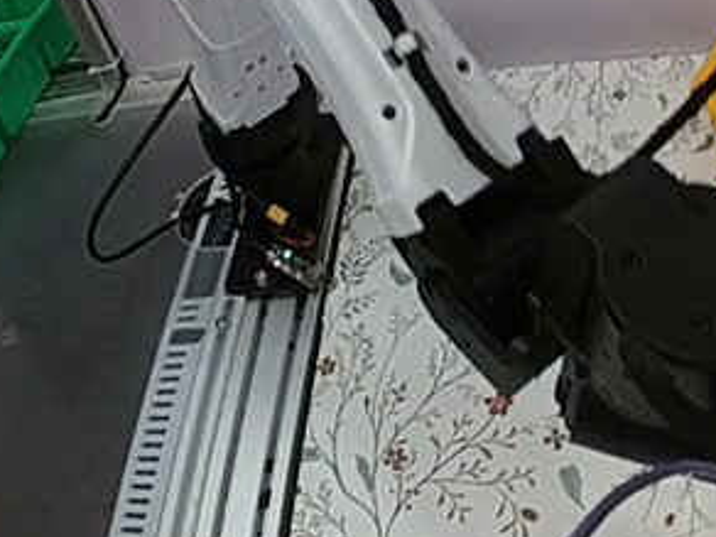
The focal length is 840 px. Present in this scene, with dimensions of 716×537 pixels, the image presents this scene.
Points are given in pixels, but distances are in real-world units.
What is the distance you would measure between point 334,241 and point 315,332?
8.6 cm

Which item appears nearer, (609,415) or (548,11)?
(609,415)

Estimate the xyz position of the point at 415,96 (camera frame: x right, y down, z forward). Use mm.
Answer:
(20, -61, 295)

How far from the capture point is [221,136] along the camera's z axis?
23.37 inches

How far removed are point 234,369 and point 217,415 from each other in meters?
0.039

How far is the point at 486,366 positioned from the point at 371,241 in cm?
35.7

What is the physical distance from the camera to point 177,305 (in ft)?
2.203

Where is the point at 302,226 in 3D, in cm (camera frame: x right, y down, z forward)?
(-4.2, -3.2, 64.4)

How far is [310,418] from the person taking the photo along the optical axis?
57.3cm

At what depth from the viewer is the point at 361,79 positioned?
296 millimetres

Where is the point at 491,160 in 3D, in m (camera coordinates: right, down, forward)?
(0.048, -0.039, 0.299)

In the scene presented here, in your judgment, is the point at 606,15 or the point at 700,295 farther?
the point at 606,15

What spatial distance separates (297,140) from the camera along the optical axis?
637mm

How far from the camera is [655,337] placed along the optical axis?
0.663ft

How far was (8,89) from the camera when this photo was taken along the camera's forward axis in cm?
87.5

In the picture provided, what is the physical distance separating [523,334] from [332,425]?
0.285 metres

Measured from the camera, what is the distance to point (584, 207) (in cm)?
22.3

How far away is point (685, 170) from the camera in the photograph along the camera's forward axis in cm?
61.7

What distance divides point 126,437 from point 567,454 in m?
0.319

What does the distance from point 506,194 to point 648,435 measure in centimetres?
10.1

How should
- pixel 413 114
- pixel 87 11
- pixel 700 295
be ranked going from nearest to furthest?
1. pixel 700 295
2. pixel 413 114
3. pixel 87 11

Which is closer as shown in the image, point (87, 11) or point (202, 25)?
point (202, 25)

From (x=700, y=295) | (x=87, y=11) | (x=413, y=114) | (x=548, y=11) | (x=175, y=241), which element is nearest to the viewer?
(x=700, y=295)
